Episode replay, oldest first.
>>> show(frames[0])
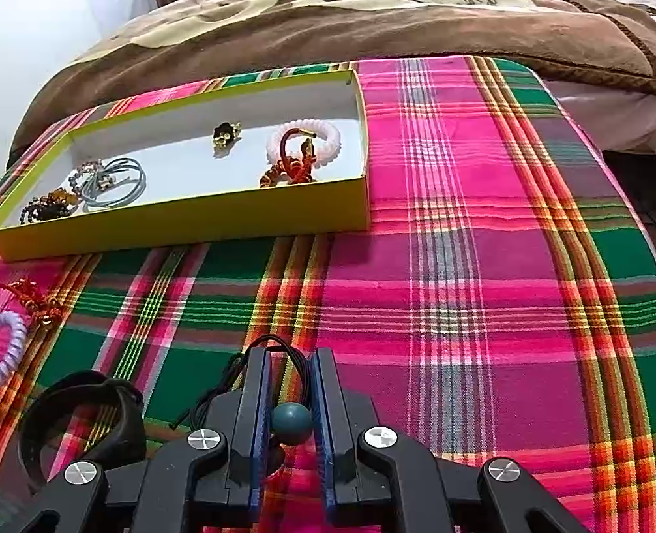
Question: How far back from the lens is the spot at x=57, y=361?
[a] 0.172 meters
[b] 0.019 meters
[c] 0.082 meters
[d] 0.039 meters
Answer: a

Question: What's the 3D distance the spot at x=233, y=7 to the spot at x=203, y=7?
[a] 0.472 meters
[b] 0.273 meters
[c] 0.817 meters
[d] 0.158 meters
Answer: d

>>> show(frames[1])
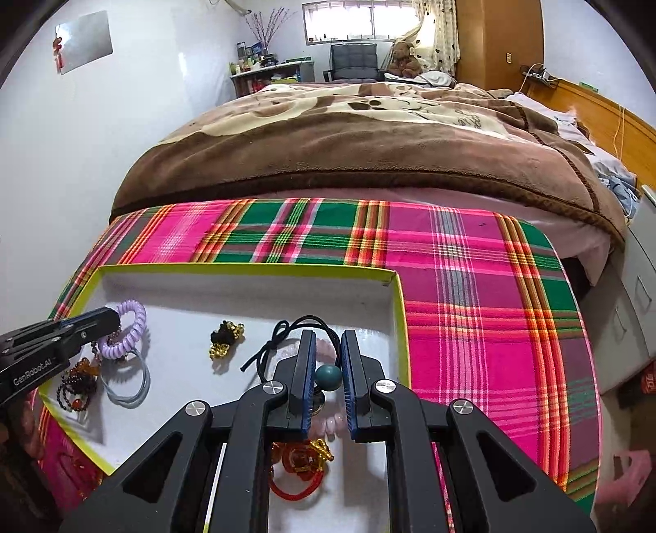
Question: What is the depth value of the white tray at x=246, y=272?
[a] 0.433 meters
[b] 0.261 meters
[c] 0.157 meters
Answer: c

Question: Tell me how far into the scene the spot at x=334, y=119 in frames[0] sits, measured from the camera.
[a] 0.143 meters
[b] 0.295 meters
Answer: b

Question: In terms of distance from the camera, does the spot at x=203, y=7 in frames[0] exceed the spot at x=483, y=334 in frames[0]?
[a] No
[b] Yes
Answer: b

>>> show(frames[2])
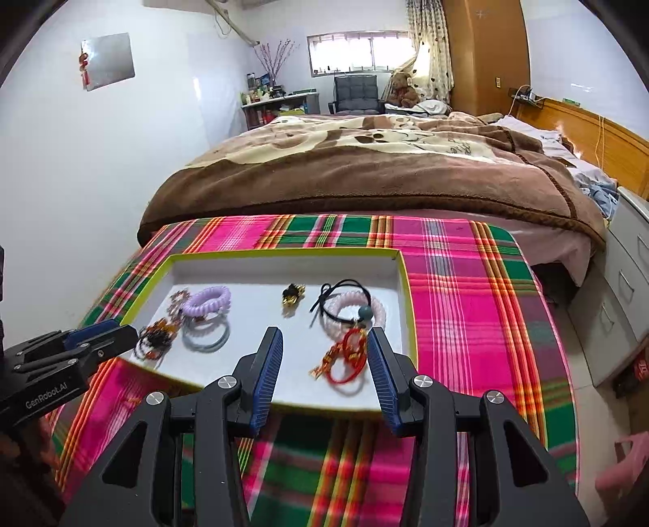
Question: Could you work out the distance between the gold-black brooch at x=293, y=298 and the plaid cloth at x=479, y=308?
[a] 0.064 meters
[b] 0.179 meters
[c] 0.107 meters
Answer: b

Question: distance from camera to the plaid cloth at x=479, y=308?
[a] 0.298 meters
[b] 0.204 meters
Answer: b

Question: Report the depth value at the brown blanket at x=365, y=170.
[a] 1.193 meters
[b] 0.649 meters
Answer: b

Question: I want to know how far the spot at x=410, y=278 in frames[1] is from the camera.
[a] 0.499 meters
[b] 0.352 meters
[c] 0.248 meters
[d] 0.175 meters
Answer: d

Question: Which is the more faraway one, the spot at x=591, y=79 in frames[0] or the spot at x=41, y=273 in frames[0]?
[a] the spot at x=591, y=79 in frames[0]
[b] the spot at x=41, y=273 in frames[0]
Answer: a

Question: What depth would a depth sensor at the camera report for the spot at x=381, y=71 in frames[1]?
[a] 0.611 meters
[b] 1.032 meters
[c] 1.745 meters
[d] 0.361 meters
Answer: c

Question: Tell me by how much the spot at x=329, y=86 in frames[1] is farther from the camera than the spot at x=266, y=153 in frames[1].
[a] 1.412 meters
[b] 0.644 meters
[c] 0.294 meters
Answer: b

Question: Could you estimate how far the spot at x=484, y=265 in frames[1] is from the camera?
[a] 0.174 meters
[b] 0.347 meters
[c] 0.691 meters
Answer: a

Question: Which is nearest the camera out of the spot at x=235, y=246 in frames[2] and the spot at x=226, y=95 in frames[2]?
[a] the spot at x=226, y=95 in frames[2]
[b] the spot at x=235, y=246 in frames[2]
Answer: b

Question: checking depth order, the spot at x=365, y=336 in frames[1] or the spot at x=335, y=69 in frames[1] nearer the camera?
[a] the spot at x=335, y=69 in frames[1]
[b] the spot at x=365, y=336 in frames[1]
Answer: b

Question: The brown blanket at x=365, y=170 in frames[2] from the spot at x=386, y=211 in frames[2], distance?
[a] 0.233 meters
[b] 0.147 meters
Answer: b

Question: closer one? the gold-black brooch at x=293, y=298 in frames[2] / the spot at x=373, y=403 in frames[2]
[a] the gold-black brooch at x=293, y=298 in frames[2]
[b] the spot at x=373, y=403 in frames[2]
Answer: b

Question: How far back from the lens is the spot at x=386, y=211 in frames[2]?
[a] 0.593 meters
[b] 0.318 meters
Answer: a

